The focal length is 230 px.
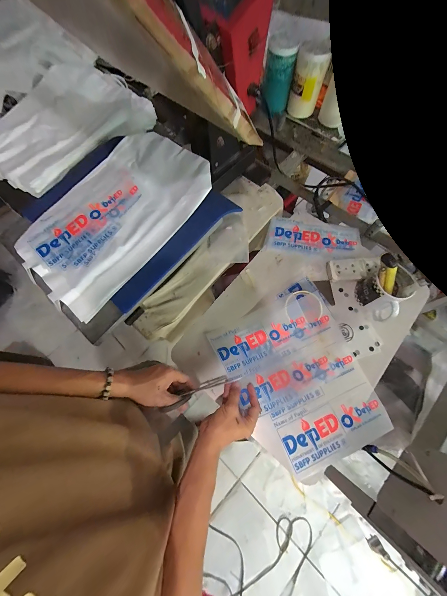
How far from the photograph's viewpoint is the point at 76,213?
519mm

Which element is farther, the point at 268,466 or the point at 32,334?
the point at 32,334

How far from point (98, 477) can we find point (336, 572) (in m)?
1.33

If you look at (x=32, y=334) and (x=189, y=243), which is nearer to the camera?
(x=189, y=243)

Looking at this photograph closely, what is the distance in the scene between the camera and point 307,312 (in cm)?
54.1

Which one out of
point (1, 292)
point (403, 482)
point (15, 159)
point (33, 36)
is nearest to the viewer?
point (403, 482)

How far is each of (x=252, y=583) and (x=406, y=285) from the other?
1324mm

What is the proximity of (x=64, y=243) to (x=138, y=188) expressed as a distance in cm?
20.5

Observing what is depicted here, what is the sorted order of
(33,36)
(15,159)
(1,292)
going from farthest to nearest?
(1,292) > (33,36) > (15,159)

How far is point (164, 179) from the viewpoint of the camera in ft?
1.73

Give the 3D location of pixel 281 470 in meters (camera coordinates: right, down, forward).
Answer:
(0.278, 0.834, 1.090)

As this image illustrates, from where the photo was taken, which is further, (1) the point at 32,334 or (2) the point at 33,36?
(1) the point at 32,334

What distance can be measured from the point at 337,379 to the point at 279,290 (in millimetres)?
241

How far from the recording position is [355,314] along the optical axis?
1.807 ft

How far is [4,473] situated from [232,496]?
116.4cm

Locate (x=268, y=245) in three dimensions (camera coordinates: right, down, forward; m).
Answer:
(0.124, -0.146, 0.626)

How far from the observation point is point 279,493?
105.1 cm

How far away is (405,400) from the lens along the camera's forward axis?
0.85 m

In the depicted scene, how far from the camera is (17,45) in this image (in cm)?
72.8

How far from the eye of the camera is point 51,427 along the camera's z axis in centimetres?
25.3

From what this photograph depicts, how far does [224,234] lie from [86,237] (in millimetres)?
338

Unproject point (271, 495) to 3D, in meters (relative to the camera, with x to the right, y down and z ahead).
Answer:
(0.222, 0.917, 1.050)

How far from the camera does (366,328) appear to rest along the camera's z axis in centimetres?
53.8
